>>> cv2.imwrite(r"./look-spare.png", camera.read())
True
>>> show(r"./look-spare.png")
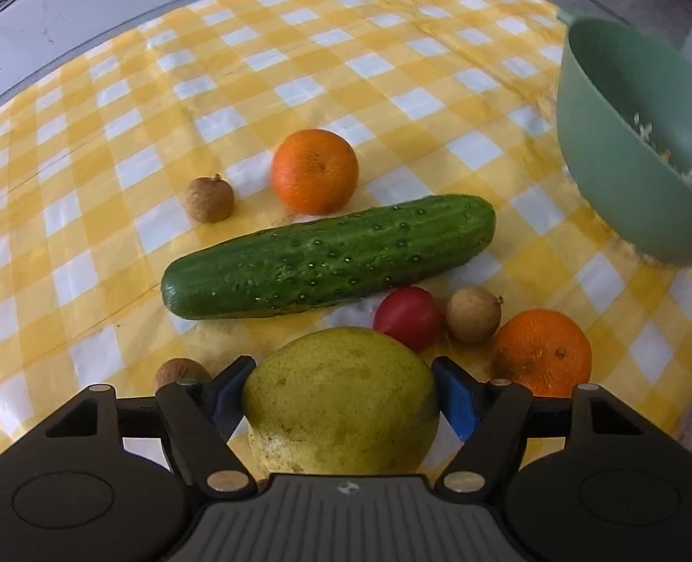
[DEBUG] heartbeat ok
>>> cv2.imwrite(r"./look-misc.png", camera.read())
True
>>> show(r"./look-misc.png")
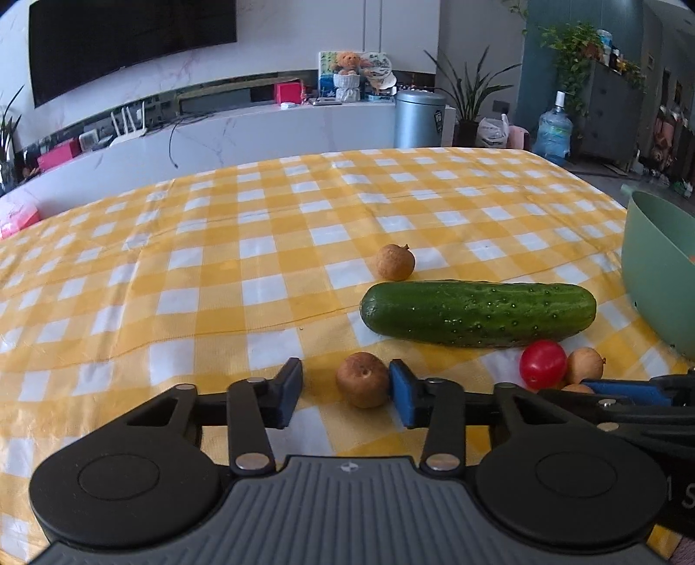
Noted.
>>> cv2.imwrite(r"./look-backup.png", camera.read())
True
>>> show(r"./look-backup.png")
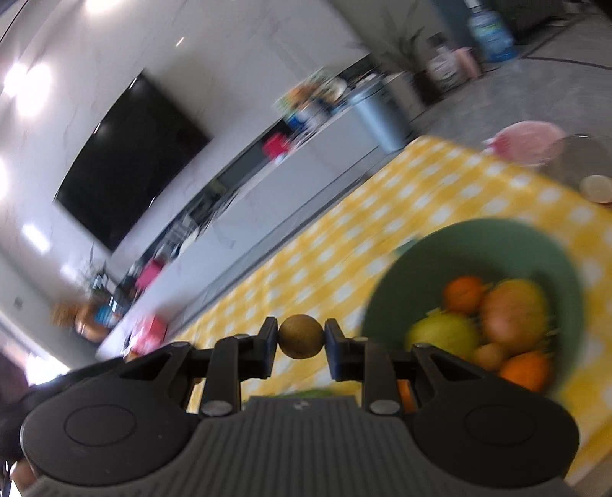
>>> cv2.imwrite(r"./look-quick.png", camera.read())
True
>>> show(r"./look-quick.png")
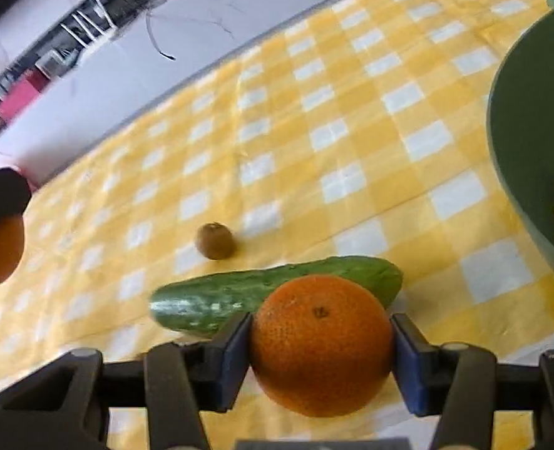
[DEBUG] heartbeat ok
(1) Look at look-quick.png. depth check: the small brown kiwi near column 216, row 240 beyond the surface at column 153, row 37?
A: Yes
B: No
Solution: B
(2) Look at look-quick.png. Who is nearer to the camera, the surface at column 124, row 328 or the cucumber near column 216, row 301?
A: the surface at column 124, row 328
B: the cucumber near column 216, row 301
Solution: B
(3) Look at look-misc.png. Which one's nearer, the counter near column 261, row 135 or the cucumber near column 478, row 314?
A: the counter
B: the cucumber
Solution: B
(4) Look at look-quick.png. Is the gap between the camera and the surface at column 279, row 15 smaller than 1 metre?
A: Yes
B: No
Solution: B
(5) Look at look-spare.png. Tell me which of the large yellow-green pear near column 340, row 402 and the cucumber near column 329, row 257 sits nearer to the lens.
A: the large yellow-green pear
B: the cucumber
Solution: A
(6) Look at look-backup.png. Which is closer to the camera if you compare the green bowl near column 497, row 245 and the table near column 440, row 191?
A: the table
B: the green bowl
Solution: B
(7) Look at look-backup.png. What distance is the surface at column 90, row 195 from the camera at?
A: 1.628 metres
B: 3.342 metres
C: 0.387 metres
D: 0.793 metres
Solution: A
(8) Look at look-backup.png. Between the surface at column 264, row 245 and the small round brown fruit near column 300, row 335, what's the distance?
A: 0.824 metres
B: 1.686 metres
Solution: B
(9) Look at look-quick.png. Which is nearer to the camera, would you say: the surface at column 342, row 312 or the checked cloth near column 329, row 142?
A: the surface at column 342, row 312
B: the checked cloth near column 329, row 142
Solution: A
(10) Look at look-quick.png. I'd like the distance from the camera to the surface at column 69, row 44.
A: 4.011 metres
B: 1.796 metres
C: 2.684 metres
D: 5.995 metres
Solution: B
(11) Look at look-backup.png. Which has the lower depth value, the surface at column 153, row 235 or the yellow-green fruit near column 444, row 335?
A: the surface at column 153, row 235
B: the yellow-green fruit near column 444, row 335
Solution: B
